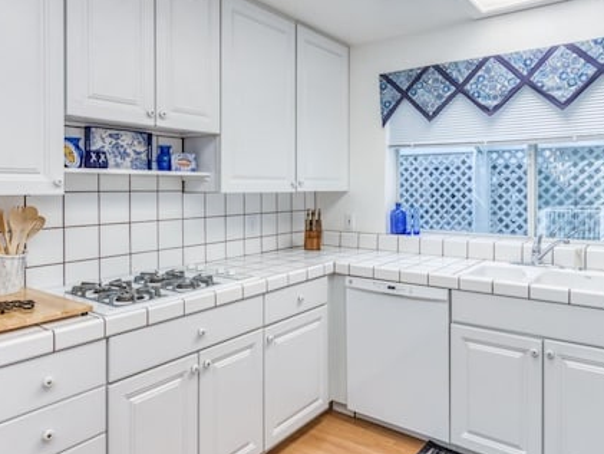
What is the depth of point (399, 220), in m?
3.04
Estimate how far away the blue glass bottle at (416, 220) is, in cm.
306.2
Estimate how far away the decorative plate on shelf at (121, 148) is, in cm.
212.1
